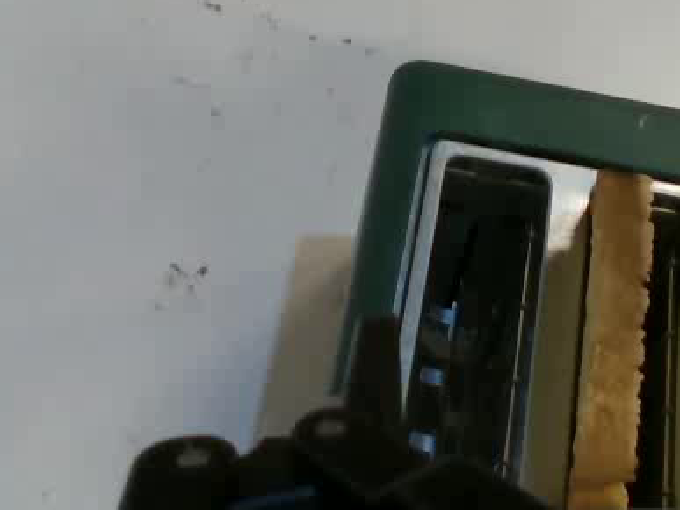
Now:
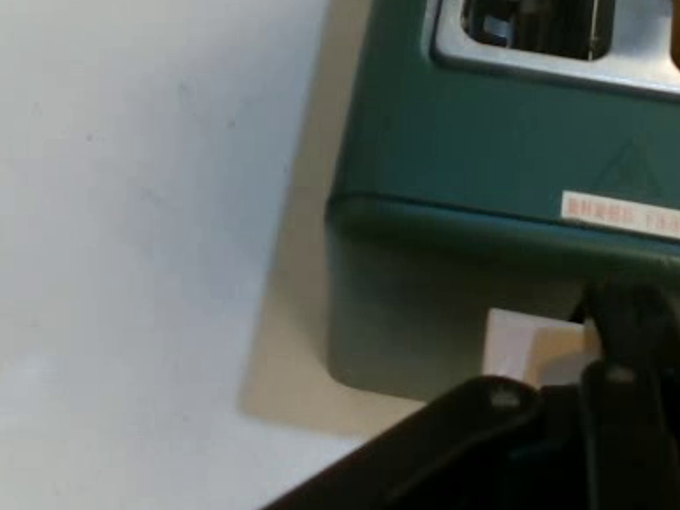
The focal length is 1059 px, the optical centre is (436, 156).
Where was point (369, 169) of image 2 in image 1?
out of view
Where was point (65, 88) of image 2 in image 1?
[25, 438]
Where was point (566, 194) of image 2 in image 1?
out of view
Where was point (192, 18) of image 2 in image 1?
[147, 364]
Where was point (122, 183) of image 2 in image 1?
out of view
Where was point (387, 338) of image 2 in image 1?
out of view
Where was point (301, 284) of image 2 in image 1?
out of view
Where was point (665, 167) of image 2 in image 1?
out of view
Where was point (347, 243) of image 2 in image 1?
out of view
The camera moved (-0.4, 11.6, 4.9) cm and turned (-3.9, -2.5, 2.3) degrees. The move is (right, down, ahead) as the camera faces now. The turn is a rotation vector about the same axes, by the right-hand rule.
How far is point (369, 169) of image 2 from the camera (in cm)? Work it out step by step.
Same point in image 1: out of view, so can't triangulate
Depth ≈ 22.3 cm
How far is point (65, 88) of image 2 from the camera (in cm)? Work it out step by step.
Same point in image 1: (25, 438)
Lens distortion: small
With the camera's turn undone = (25, 438) rotated by (3.9, 2.5, -2.3) degrees = (93, 373)
Parallax in y = 373 − 88 = 285 px
Pixels from centre = 373 − 156 = 217 px
Depth = (focal length × move down − pixels from centre × move ahead) ÷ parallax = (1059 × 11.6 − 217 × 4.9) ÷ 285 = (12284.4 − 1063.3) ÷ 285 = 11221.1 ÷ 285 = 39.4 cm
